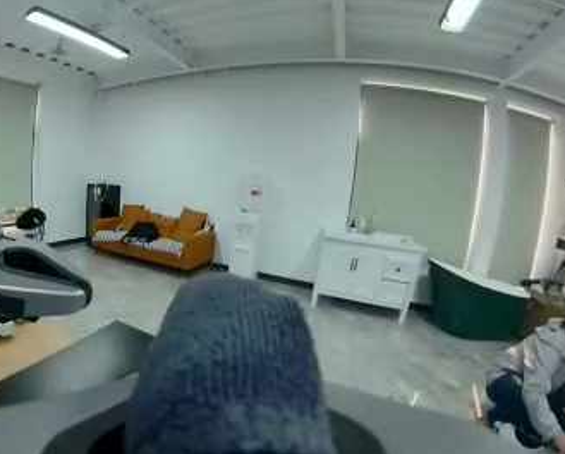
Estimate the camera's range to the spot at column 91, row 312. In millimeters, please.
The camera is 1638 millimeters from the spot at column 91, row 312.
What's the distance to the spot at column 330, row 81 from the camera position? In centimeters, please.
About 284.1 centimeters from the camera.
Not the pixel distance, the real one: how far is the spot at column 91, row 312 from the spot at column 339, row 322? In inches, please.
Around 86.4 inches.
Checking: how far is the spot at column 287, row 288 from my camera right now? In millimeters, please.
Roughly 3061 millimeters.
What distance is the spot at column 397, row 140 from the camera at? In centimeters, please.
I'd estimate 289.3 centimeters.
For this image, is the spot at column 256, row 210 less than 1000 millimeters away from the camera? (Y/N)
N
